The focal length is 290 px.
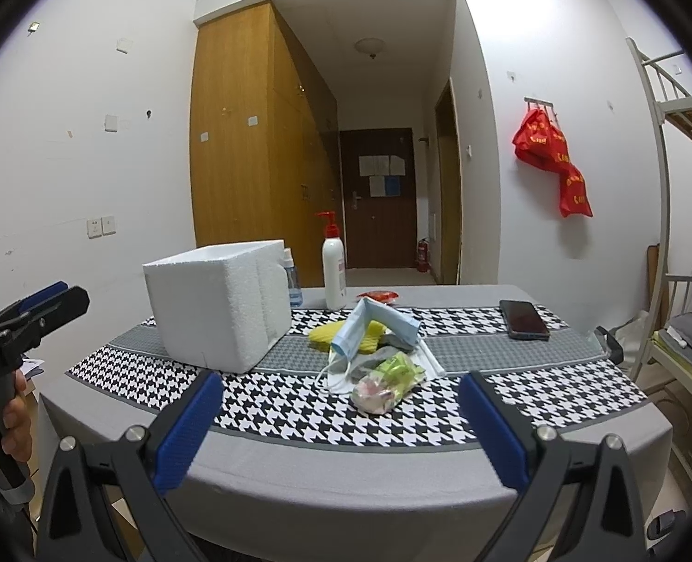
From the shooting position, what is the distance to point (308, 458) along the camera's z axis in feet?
0.725

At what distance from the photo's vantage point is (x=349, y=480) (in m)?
0.195

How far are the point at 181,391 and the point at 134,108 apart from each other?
5.187ft

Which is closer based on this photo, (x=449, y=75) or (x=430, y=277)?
(x=449, y=75)

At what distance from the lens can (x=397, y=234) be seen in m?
4.035

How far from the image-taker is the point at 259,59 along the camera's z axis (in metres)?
1.320

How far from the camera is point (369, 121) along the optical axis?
11.931 ft

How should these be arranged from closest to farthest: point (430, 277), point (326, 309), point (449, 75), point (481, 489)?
point (481, 489), point (326, 309), point (449, 75), point (430, 277)

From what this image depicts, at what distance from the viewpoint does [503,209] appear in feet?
4.228

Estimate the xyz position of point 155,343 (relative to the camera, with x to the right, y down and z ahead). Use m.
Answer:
(-0.367, 0.118, 0.448)

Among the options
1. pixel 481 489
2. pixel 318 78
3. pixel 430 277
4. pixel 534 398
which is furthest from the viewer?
pixel 430 277

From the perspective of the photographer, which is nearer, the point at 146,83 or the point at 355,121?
the point at 146,83

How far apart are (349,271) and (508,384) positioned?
3780 mm

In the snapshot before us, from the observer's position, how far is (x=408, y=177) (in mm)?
3784

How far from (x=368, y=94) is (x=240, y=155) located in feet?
9.565

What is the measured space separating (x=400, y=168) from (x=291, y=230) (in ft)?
8.217

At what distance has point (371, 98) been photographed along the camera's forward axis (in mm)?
3525

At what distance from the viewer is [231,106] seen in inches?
56.42

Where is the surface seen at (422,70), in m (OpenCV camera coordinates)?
(0.892, -2.447, 2.538)

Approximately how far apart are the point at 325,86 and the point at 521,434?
12.329 ft

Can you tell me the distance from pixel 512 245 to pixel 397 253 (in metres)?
2.786

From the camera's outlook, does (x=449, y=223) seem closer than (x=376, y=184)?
Yes

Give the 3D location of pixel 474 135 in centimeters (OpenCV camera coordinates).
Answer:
(84.3, -96.0, 154.8)
